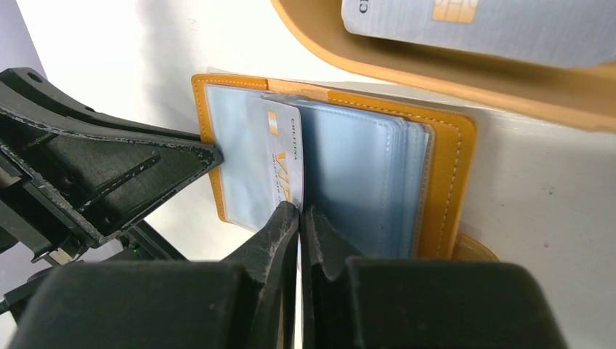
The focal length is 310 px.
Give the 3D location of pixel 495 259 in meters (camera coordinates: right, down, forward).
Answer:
(0.069, 0.031, 0.112)

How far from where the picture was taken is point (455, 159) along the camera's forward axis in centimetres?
9.7

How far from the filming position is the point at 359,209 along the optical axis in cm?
12.5

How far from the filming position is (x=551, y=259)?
0.324ft

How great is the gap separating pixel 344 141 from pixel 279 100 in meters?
0.04

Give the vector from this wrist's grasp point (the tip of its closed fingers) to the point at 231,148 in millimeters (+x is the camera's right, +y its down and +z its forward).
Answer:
(-40, -32, 32)

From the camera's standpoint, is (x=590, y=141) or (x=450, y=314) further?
(x=590, y=141)

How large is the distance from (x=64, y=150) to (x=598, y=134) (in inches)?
8.73

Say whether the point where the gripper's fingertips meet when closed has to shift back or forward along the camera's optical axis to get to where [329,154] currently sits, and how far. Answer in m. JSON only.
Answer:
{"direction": "back", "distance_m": 0.023}

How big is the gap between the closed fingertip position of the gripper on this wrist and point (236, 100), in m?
0.07

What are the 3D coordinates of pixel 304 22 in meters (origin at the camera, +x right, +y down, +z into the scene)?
(0.000, -0.038, 0.079)

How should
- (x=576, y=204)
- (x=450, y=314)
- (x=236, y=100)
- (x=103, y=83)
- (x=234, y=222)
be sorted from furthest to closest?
1. (x=103, y=83)
2. (x=234, y=222)
3. (x=236, y=100)
4. (x=576, y=204)
5. (x=450, y=314)

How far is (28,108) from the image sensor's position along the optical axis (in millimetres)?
156

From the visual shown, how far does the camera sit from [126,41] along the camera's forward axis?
0.816ft

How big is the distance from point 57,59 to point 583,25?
536 mm

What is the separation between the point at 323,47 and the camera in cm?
7.5

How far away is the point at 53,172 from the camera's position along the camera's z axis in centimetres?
16.5

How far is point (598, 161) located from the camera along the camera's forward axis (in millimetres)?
82

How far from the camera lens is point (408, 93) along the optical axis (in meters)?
0.11

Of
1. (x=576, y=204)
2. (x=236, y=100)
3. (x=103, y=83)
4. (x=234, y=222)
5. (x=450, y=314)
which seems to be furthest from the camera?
(x=103, y=83)

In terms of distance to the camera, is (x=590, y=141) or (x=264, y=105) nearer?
(x=590, y=141)

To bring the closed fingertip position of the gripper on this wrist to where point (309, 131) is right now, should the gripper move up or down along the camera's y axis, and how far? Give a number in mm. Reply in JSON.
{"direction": "up", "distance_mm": 36}

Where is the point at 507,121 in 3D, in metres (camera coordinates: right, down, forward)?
(0.060, -0.015, 0.093)

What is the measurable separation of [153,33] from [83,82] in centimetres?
22.2

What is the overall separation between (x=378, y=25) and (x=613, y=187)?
76 millimetres

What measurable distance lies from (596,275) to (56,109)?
25.1cm

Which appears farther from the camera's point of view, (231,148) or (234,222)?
(234,222)
